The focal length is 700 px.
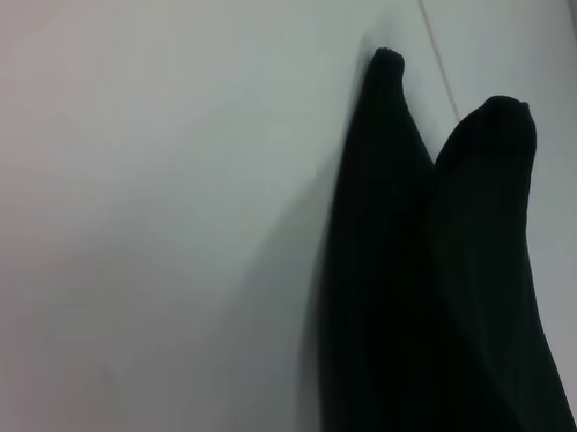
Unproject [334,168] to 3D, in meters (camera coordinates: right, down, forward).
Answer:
(0.015, -0.016, 0.229)

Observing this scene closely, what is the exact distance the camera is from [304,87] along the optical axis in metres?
0.218

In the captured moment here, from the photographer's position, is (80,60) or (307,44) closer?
(80,60)

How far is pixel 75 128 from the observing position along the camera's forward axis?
133 mm

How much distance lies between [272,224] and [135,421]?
6.9 cm

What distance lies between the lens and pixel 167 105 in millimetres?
157

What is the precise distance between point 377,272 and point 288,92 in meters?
0.070

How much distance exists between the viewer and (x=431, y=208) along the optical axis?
271 mm

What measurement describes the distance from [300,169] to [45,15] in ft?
0.309

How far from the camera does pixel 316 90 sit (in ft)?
0.737

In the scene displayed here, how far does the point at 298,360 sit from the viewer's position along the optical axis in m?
0.193

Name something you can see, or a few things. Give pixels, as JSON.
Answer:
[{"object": "shirt", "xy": [443, 300]}]

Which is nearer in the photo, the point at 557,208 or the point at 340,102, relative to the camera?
the point at 340,102

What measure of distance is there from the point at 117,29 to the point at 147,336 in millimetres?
63

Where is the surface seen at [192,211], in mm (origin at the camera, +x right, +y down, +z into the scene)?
(-22, -1, 160)

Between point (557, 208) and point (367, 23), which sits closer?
point (367, 23)

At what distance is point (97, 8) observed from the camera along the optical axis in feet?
0.467

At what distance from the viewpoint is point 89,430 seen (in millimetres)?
127
